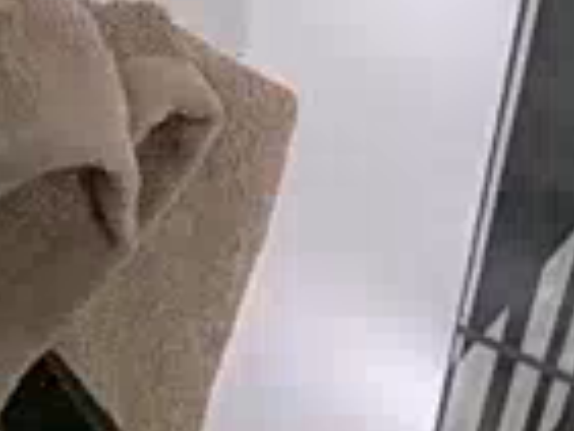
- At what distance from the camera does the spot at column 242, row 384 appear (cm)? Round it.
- 42 centimetres
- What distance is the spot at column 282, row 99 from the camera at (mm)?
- 275 millimetres
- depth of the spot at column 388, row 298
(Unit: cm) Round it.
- 54 centimetres
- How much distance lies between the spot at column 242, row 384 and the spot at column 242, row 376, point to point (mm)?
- 6 millimetres
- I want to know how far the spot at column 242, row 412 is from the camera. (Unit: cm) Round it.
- 43 centimetres
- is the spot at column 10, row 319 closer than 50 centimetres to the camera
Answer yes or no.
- yes
